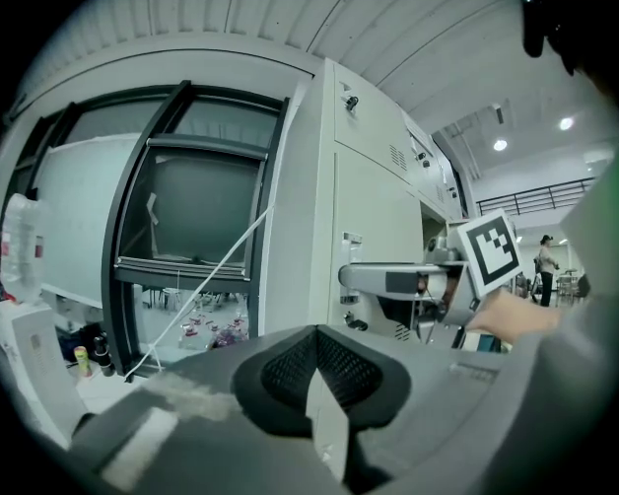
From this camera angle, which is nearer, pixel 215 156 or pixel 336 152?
pixel 336 152

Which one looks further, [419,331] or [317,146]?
[317,146]

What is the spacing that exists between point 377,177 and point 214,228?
95.3cm

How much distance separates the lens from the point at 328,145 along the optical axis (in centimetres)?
23.0

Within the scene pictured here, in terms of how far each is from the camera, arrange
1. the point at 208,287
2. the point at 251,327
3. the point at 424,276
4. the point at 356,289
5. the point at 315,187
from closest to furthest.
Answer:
the point at 424,276 → the point at 356,289 → the point at 315,187 → the point at 208,287 → the point at 251,327

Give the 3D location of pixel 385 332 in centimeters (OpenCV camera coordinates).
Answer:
(14.5, 16.3, 24.2)

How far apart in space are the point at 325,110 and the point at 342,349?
1.235ft

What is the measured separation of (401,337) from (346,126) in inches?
18.51

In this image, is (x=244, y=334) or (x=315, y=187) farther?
(x=244, y=334)

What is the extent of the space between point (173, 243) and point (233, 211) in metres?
0.47

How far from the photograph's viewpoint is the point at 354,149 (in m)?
0.26

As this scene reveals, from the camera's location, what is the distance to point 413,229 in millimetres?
313

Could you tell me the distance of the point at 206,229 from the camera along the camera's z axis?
2.785 feet

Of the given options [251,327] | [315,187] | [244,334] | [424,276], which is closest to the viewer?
[424,276]

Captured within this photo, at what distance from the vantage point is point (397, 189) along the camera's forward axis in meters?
0.30

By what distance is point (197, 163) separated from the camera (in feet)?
2.60

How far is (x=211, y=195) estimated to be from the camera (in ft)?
2.76

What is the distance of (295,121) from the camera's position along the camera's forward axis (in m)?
0.50

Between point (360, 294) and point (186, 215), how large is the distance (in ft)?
3.59

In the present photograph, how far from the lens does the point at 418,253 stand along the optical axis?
12.33 inches

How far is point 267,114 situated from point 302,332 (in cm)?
164.9

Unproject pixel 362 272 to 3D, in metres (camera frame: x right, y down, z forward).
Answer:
(0.055, 0.026, 0.149)

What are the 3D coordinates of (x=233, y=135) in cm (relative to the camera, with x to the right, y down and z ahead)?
(-60.8, -88.8, 94.6)
